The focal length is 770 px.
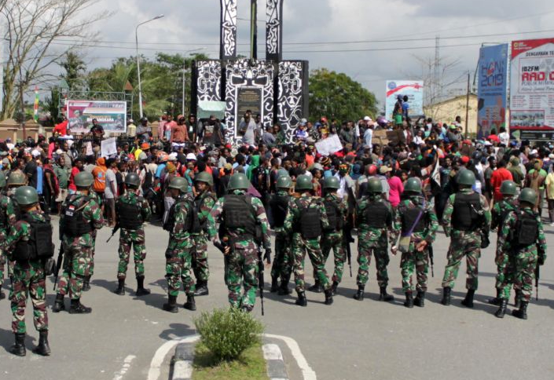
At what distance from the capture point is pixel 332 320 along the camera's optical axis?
31.3 ft

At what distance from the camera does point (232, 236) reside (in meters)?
9.18

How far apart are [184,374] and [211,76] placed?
82.3ft

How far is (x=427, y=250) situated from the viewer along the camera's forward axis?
10355 mm

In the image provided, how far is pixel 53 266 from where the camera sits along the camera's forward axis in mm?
8790

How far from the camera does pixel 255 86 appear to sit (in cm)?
3133

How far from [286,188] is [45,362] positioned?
4.57 metres

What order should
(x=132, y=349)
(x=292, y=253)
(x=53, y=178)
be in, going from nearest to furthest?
1. (x=132, y=349)
2. (x=292, y=253)
3. (x=53, y=178)

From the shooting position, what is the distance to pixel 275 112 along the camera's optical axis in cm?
3148

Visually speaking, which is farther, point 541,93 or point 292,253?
point 541,93

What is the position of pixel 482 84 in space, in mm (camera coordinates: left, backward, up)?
(-11501, -43021, 5931)

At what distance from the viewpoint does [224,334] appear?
23.3 feet

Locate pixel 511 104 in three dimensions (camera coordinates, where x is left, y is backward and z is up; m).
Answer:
(-12.32, -40.28, 4.52)

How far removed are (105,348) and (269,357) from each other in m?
1.89

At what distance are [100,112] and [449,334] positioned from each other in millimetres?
23834

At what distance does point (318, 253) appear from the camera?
33.9 feet

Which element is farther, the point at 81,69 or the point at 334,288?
the point at 81,69

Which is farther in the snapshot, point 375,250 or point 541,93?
point 541,93

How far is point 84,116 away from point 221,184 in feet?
51.3

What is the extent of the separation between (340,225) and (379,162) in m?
7.55

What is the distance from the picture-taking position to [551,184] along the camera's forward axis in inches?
696

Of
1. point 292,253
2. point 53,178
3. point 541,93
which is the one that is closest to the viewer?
point 292,253

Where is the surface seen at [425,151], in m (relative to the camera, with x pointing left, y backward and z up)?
(-3.69, -19.13, 0.97)
